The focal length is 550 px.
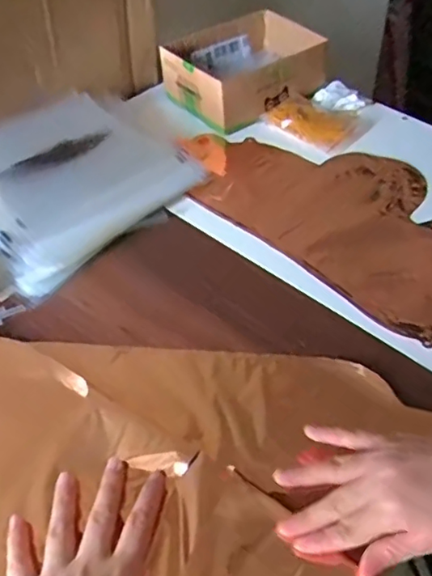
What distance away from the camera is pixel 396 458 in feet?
1.163

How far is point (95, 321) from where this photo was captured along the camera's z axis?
0.512 metres

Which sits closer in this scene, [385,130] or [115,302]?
[115,302]

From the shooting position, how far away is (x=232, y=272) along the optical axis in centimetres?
54.5

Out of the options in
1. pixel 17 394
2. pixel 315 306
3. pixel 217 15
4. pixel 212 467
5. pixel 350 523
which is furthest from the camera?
pixel 217 15

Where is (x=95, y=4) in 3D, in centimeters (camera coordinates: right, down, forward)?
(-13.1, -31.7, 63.8)

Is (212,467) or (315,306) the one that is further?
(315,306)

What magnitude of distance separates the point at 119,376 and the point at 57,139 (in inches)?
12.84

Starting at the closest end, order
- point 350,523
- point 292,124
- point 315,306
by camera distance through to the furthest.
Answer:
point 350,523, point 315,306, point 292,124

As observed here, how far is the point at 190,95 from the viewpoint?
27.40 inches

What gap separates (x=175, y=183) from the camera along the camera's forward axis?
2.014ft

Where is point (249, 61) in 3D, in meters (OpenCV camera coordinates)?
(0.049, -0.317, 0.771)

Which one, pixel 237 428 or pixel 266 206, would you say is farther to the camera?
pixel 266 206

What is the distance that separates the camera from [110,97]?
2.286 feet

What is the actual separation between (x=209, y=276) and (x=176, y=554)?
10.26 inches

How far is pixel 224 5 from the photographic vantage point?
2.871ft

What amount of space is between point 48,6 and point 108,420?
0.442m

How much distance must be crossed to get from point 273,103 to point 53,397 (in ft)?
1.513

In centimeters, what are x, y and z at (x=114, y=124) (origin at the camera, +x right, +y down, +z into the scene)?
(-11.6, -19.2, 66.3)

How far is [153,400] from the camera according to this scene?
1.461 ft

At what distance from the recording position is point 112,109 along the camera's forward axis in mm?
679

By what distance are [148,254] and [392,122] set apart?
38.7 centimetres

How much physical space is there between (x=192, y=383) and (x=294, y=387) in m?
0.084
